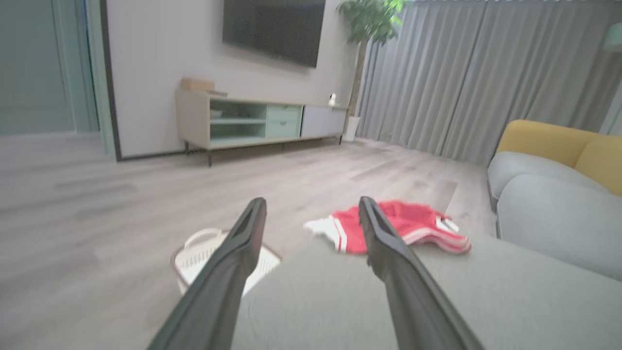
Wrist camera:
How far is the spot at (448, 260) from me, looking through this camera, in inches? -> Depth: 15.1 inches.
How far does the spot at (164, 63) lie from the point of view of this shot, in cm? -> It's roughly 161.3 centimeters from the lens.
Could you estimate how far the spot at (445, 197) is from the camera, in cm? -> Estimated at 181.6 centimeters.
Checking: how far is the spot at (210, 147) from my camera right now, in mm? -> The camera is 1649 millimeters from the spot at (210, 147).
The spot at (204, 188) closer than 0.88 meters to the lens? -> No
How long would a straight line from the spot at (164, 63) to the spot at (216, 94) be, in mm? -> 413 millimeters
